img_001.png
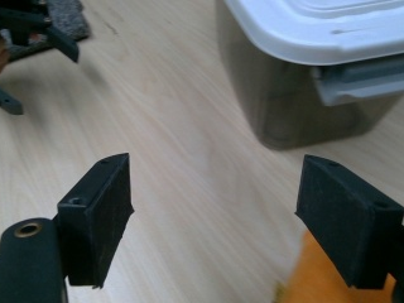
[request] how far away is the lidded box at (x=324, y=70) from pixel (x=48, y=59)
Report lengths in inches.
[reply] 15 inches
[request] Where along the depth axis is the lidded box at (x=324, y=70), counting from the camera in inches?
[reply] 7 inches
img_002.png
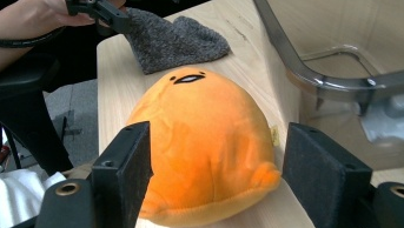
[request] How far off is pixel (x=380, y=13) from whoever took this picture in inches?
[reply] 12 inches
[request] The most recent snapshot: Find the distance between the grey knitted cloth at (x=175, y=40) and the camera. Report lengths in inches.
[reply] 16 inches
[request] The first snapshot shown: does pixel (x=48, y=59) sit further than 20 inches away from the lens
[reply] no
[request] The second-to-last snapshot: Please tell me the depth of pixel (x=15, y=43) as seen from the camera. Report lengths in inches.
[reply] 11 inches
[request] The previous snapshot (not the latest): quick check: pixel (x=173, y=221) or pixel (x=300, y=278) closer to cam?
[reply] pixel (x=300, y=278)
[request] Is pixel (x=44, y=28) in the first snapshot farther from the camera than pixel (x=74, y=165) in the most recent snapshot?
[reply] no
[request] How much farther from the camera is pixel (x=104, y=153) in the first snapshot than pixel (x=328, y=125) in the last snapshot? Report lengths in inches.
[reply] 4 inches
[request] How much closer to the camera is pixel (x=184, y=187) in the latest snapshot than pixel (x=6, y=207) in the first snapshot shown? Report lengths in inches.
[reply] 3 inches
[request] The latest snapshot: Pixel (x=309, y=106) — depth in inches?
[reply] 7 inches
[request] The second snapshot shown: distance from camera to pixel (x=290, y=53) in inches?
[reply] 7 inches
